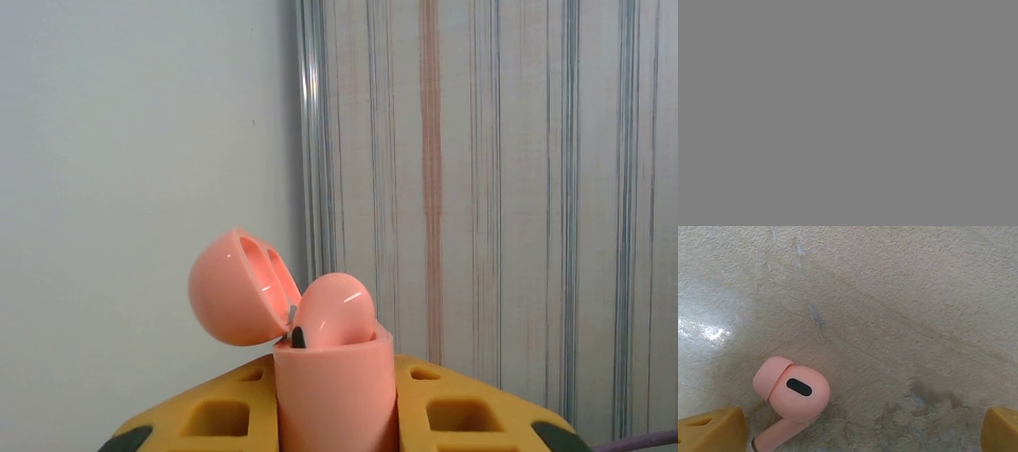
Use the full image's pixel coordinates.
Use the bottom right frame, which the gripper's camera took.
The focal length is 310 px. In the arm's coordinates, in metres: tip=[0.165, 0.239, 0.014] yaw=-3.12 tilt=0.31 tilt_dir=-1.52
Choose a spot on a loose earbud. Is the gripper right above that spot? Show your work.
Loose earbud: pixel (790, 399)
Where the gripper would land: (868, 423)
Gap right in the picture ≈ -0.022 m
Gap up in the picture ≈ 0.012 m
Picture right, in the arm's axes = (cos(yaw), sin(yaw)) = (cos(-3.12), sin(-3.12)) = (-1.000, -0.022)
Picture up, in the arm's axes = (-sin(yaw), cos(yaw)) = (0.022, -1.000)
Move = gap right * picture right + gap up * picture up = -0.022 * (-1.000, -0.022) + 0.012 * (0.022, -1.000) = (0.022, -0.012) m
New position = tip + move = (0.165, 0.239) + (0.022, -0.012) = (0.187, 0.227) m
Distance to move = sqrt(0.022^2 + (-0.012)^2) = 0.025 m
Lined up (within 0.02 m)? 0.025 >= 0.02, so no
